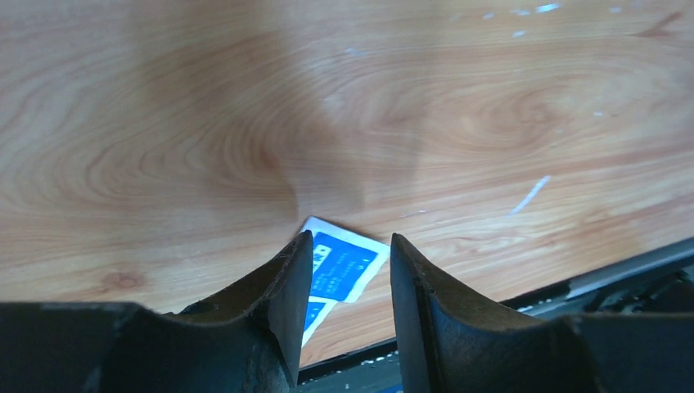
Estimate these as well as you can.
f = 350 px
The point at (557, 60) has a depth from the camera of 15.2 centimeters.
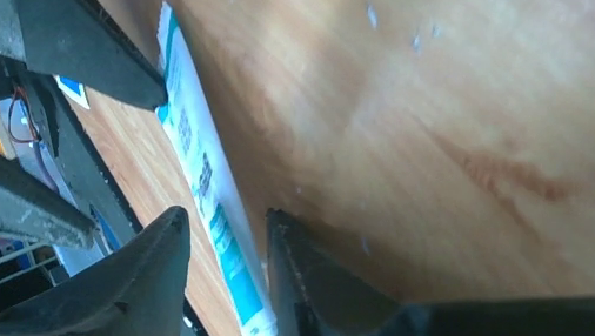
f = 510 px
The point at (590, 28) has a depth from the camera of 6.7 centimeters.
